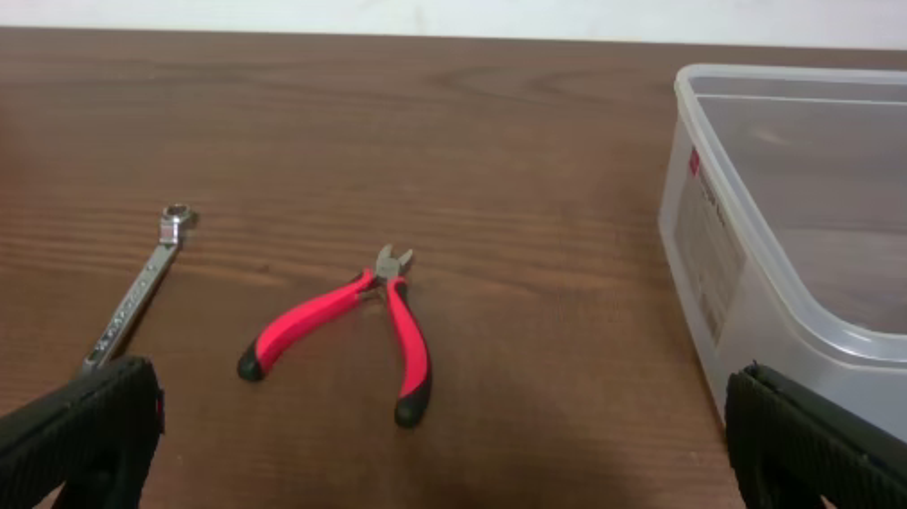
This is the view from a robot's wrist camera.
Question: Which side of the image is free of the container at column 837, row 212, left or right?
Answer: Left.

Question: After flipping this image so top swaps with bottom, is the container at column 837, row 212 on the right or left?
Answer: Right.

